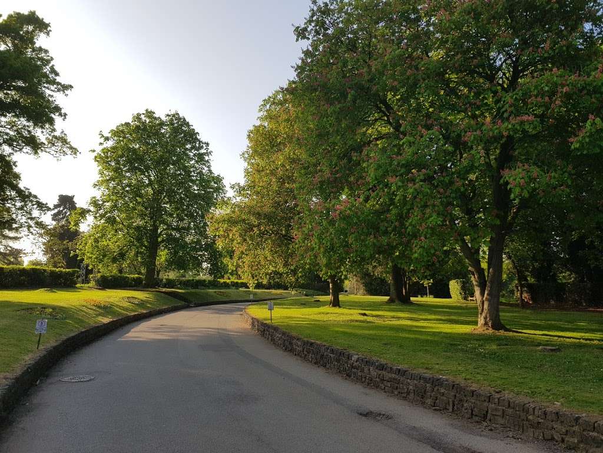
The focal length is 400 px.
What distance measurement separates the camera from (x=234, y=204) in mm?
28750

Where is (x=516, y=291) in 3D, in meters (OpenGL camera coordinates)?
(21.53, -6.53, -39.97)

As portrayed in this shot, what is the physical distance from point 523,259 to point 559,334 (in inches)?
758

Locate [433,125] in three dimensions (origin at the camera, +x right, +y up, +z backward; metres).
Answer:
(4.00, 3.05, -12.05)

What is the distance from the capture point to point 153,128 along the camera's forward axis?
37.5 metres

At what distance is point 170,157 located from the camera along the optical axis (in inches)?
1451

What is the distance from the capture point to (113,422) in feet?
20.0

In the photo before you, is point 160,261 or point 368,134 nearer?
point 368,134

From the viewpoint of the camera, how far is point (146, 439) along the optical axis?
17.9 ft

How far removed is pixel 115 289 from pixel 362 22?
33.4 m

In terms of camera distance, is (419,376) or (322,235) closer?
(419,376)

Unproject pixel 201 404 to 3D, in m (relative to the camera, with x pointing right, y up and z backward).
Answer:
(-1.79, -3.16, -7.09)

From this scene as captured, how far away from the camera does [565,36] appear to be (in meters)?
11.2

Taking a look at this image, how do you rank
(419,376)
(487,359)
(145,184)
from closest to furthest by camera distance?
(419,376)
(487,359)
(145,184)

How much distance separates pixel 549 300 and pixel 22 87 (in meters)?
41.2

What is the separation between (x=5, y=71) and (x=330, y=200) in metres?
18.2

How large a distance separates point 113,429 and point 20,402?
2.84 m

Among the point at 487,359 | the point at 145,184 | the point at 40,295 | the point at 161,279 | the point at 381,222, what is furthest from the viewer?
the point at 161,279

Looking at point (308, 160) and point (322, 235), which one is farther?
point (308, 160)

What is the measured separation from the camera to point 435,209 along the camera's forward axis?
10.8 metres

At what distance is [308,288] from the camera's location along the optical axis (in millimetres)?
70000

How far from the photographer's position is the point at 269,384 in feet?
28.7

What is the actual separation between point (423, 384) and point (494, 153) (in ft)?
32.8
